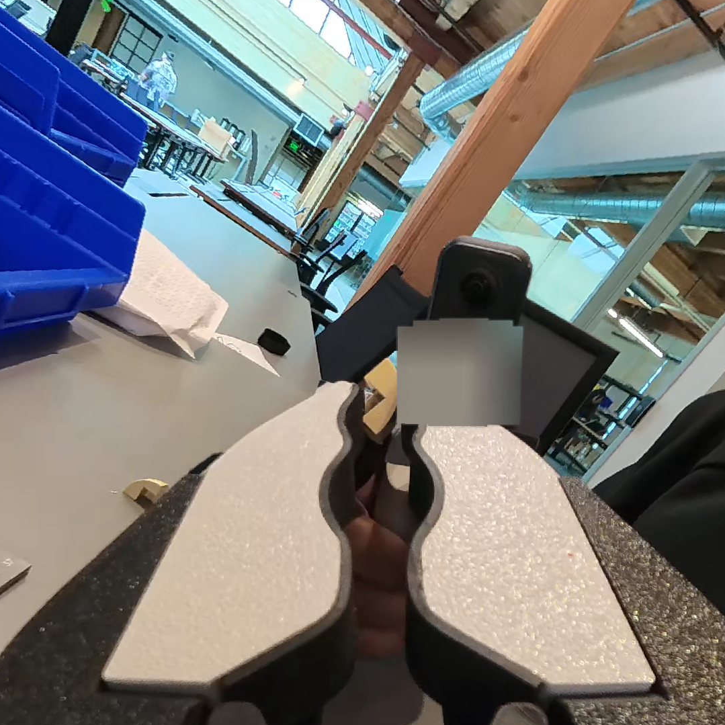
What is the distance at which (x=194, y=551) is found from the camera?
77mm

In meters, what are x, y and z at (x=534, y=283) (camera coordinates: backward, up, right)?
(-4.829, 0.646, 1.528)

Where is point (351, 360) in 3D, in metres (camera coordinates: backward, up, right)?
(-1.071, -0.007, -0.019)

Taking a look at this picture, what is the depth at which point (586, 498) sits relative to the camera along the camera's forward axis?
86mm

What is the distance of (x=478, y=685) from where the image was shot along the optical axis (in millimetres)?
62

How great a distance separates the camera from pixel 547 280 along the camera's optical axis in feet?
15.71

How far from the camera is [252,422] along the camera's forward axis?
0.47 metres

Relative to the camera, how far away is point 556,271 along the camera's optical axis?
15.761 feet

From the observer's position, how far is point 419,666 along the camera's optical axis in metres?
0.07

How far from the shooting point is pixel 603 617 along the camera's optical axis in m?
0.07

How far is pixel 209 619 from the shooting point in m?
0.07

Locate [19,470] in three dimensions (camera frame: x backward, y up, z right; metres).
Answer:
(-0.250, -0.052, -0.156)
